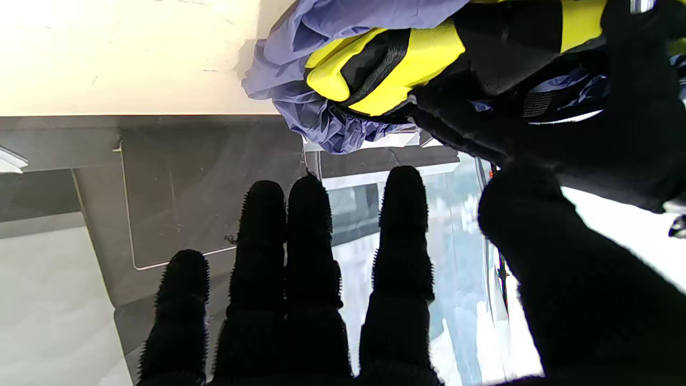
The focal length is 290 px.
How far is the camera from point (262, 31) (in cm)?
23.7

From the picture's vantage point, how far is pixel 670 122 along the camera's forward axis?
158 millimetres

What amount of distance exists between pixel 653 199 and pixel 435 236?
669 millimetres

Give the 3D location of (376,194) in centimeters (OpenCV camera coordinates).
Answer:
(10.5, 0.4, 72.0)

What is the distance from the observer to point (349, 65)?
0.733ft

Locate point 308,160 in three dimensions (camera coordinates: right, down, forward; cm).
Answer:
(-5.2, -6.7, 61.0)

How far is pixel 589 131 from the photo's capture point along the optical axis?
18.0cm

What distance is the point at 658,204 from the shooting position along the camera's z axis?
0.588 feet

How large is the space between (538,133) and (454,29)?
0.090 m

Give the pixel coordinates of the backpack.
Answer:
[407, 59]

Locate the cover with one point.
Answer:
[300, 80]

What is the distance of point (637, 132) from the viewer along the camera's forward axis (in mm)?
166

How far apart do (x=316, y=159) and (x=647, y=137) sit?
50.7 centimetres

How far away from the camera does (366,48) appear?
208mm

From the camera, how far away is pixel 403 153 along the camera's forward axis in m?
0.772
